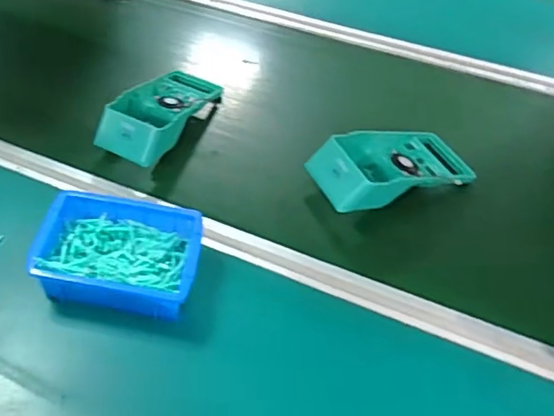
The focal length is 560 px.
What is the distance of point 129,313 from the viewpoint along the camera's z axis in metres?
0.51

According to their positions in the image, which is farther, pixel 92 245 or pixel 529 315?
pixel 529 315

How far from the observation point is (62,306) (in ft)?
1.66

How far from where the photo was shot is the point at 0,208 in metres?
0.56

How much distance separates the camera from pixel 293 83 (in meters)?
0.78

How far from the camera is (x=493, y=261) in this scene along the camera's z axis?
0.63m

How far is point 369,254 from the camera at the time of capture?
2.029 ft

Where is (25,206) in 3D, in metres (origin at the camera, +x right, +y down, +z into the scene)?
(-0.267, 0.000, 0.567)

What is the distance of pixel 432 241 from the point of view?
641mm

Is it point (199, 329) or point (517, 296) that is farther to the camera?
point (517, 296)

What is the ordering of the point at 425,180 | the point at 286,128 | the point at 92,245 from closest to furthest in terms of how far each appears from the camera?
the point at 92,245, the point at 425,180, the point at 286,128

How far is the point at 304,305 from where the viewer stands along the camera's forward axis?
56.1 cm

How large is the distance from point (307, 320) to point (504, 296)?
7.72 inches

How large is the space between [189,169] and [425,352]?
12.20 inches

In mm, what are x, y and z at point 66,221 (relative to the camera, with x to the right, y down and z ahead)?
(-207, 14, 532)

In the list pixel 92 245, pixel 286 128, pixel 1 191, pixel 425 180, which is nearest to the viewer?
pixel 92 245

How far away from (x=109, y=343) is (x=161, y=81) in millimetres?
361

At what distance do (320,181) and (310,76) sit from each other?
0.23 metres

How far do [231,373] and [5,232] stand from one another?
0.26 metres

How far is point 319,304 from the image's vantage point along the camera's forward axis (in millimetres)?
564

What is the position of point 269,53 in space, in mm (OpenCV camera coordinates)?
(-12, -225, 810)

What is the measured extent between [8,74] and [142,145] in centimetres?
27.9
